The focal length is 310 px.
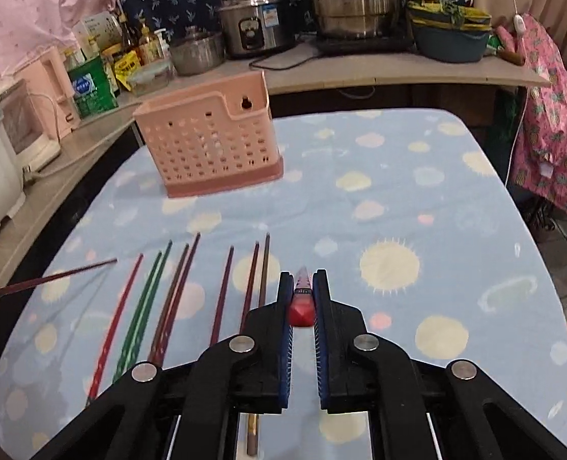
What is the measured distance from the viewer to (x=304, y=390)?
0.233 meters

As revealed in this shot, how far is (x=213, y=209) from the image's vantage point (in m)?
0.424

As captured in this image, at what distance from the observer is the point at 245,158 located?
42.5 centimetres

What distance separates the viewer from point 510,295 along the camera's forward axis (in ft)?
0.784

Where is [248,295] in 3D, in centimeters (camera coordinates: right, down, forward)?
(-3.5, 6.5, 31.1)

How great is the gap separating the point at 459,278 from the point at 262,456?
0.777 feet

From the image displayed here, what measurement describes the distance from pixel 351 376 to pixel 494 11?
4.160 ft

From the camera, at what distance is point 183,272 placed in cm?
34.8

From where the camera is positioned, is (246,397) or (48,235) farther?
(48,235)

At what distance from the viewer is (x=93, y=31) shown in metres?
0.880

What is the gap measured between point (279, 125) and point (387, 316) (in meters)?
0.427

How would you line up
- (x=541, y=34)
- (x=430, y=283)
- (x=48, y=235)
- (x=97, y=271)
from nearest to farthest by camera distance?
(x=430, y=283) → (x=97, y=271) → (x=48, y=235) → (x=541, y=34)

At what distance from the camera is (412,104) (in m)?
0.753

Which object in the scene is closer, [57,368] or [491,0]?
[57,368]

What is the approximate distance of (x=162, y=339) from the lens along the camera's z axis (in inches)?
11.32

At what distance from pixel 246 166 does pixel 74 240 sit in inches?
12.57

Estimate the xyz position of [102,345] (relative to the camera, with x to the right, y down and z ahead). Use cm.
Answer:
(-20.4, 13.3, 29.5)

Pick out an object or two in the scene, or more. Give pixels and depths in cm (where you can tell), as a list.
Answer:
- rice cooker (251, 21): 79.8 cm
- bright red chopstick (302, 303)
